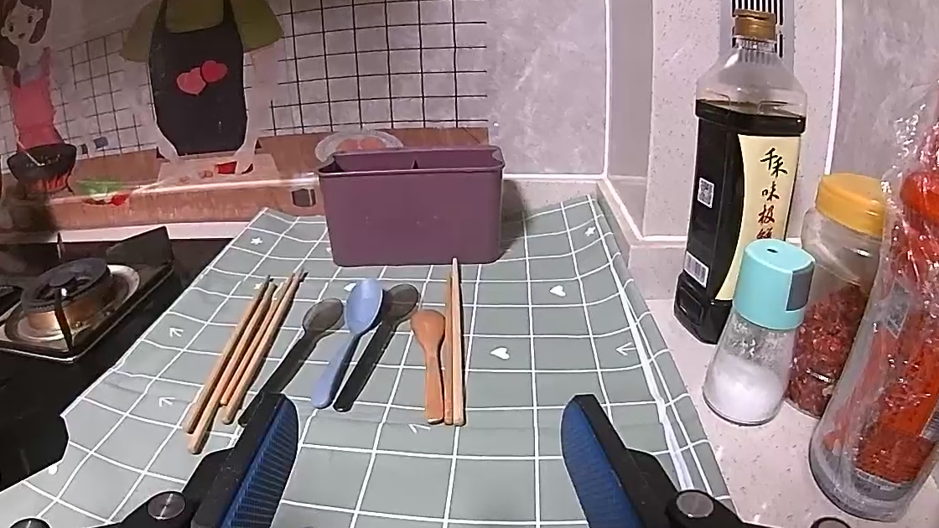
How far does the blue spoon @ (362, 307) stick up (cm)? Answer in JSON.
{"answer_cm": 2.0}
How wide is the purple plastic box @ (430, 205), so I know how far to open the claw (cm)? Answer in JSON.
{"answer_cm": 18.2}
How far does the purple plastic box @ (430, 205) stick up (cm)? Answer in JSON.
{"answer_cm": 10.4}
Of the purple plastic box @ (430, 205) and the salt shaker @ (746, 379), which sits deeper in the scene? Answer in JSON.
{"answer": "purple plastic box"}
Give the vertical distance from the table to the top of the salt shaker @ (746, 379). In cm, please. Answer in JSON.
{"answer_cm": 11.4}
